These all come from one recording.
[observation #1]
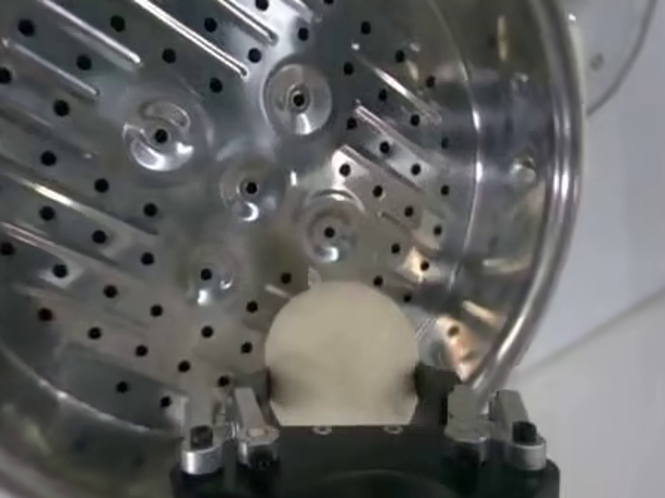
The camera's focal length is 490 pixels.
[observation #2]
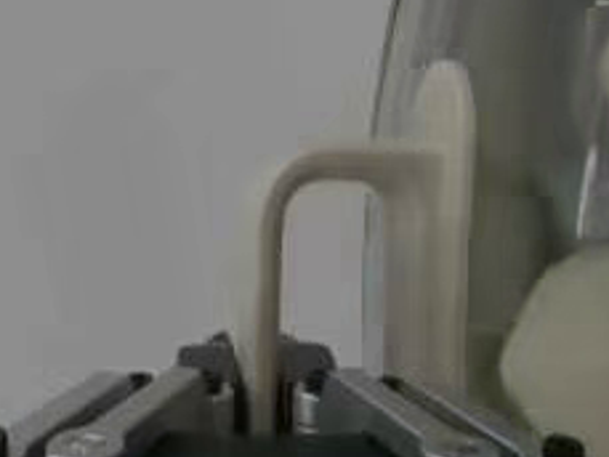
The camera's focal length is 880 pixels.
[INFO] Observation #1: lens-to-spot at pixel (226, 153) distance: 24.8 cm
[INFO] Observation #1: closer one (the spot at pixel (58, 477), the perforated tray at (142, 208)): The spot at pixel (58, 477)
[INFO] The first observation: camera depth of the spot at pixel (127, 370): 24.9 cm
